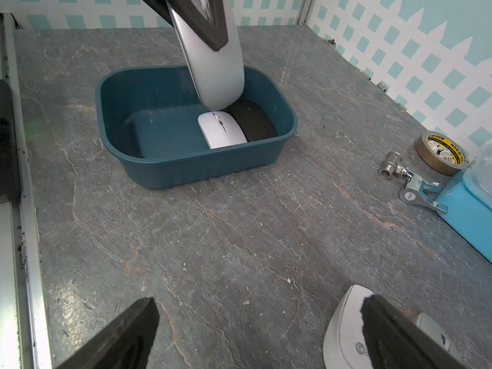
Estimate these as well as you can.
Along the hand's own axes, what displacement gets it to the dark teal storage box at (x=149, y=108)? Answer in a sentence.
Measured from the fingertips in the tool frame, the dark teal storage box at (x=149, y=108) lies 18 cm to the left, 4 cm up and 30 cm forward.
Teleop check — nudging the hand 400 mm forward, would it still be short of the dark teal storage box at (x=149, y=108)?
no
